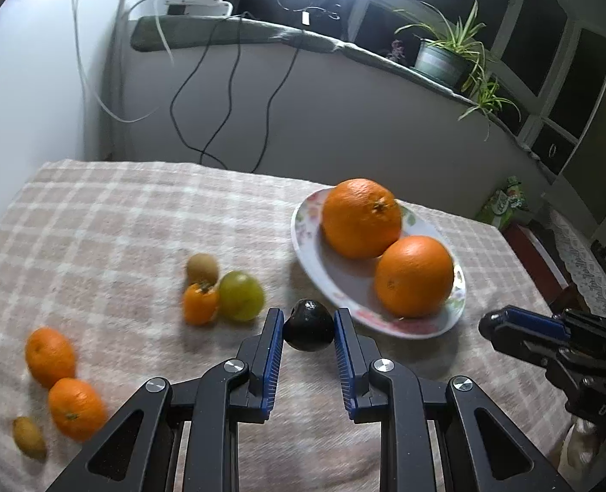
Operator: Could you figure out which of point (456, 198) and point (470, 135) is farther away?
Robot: Point (456, 198) is deeper.
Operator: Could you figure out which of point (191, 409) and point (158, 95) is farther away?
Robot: Point (158, 95) is deeper.
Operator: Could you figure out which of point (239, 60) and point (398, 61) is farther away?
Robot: Point (398, 61) is deeper.
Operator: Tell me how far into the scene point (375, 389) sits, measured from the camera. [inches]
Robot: Roughly 2.9 inches from the viewpoint.
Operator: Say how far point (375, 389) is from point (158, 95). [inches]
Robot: About 23.4 inches apart.
